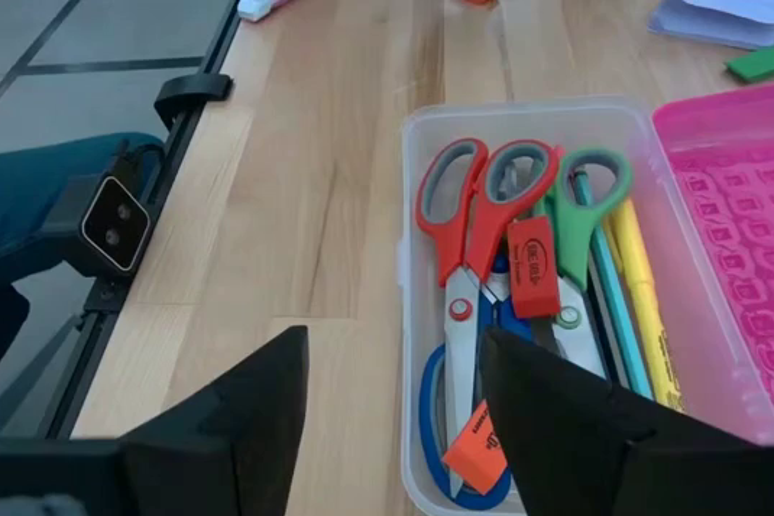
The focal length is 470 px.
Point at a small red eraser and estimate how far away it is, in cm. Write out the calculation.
Position in the image: (530, 239)
Opposite edges: (511, 269), (554, 265)
Apparent size = sqrt((554 - 511)^2 + (269 - 265)^2) = 43 px
Physical size: about 1.9 cm
Distance = focal length * physical size / apparent size = 470 * 1.9 / 43 = 20.8 cm
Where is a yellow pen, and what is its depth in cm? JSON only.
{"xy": [640, 279], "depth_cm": 22.2}
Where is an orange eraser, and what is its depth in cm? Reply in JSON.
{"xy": [476, 460], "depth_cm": 17.8}
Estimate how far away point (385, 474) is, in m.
0.203
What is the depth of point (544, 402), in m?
0.077
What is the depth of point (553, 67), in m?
0.334
